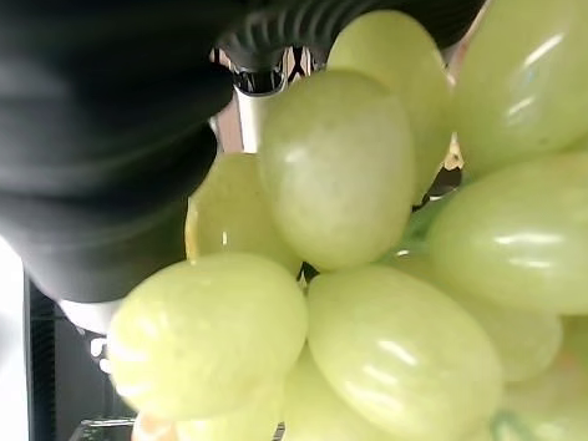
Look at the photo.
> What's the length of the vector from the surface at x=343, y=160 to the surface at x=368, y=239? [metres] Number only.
0.015
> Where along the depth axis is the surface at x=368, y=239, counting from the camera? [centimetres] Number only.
7.0
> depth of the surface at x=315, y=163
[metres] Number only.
0.065
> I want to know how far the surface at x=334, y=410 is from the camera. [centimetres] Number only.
6.8
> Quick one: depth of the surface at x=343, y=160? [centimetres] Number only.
6.4
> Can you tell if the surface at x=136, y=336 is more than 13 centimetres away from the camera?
No.
